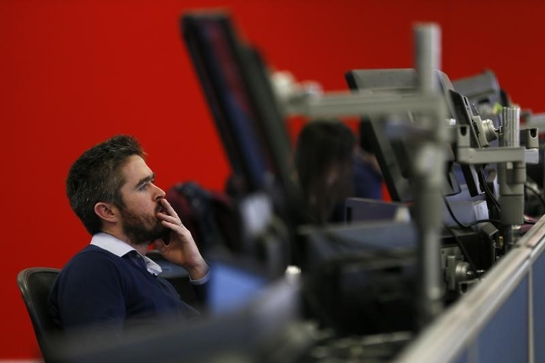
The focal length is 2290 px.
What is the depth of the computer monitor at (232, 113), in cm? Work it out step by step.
Edges: (221, 12), (291, 194)
True size: about 35.8 cm
Apparent size = sqrt((291 - 221)^2 + (194 - 12)^2) = 195 px
Depth = focal length * true size / apparent size = 2290 * 35.8 / 195 = 420.4 cm
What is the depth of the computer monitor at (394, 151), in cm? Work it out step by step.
Edges: (345, 74), (482, 193)
True size: about 37.0 cm
Apparent size = sqrt((482 - 345)^2 + (193 - 74)^2) = 181 px
Depth = focal length * true size / apparent size = 2290 * 37.0 / 181 = 468.1 cm
